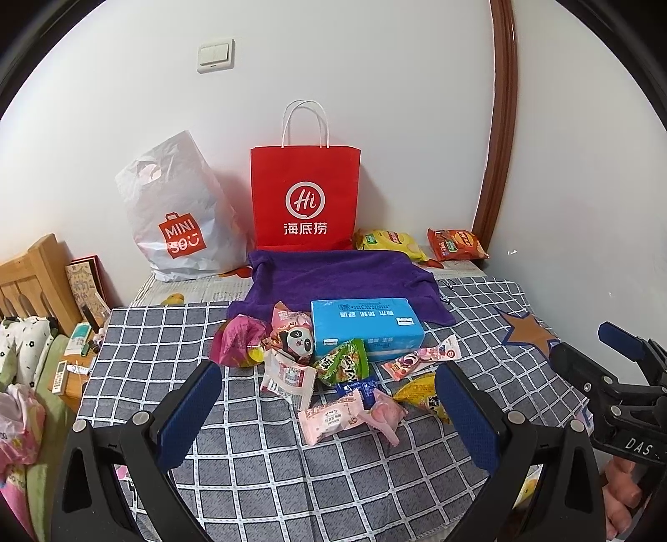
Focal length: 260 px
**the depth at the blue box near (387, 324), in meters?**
0.349 meters.

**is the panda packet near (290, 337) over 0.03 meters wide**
Yes.

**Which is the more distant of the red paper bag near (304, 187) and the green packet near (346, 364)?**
The red paper bag.

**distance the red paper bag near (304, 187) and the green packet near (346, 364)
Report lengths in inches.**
14.8 inches.

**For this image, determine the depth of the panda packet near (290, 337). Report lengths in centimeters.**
31.1 centimeters.

